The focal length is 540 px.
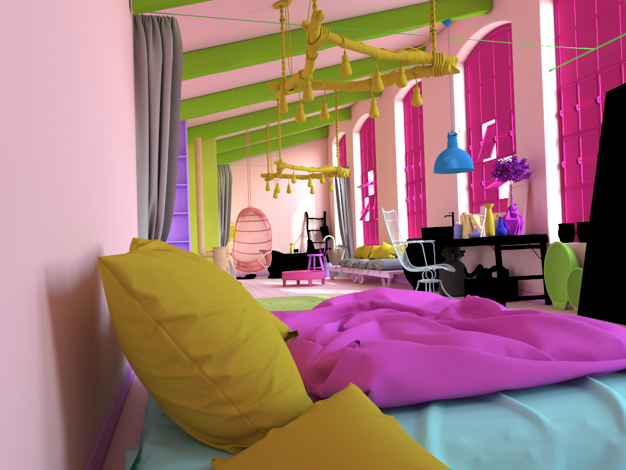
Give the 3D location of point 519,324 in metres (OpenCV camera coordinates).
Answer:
(0.83, 0.33, 2.17)

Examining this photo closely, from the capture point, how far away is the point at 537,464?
1.48 m

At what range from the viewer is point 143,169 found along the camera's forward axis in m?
4.41

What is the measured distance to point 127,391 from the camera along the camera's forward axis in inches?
117

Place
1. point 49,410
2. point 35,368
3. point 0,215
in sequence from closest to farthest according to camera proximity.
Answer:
point 0,215
point 35,368
point 49,410

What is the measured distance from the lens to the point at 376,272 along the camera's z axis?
952 centimetres

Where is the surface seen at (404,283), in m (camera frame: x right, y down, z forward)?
(1.74, 0.80, 10.29)

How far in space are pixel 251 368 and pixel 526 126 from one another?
612 cm

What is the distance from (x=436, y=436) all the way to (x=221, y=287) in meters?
0.74

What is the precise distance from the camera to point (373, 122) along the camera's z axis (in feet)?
40.4

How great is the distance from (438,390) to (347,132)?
1215cm

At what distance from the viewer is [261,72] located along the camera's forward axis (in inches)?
314

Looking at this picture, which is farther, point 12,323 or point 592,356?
point 592,356

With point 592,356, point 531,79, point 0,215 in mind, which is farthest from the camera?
point 531,79

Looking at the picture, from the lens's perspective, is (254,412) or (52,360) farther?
(254,412)

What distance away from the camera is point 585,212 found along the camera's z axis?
6.02 m

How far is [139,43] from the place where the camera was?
4.53 meters

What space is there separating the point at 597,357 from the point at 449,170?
18.3 ft

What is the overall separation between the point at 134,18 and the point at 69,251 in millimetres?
3667

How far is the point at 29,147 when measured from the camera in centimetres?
116

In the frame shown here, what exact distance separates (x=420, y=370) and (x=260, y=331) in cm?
56

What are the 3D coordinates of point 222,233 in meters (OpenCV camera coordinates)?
(-2.10, -0.18, 12.61)

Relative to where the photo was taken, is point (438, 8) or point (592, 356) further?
point (438, 8)
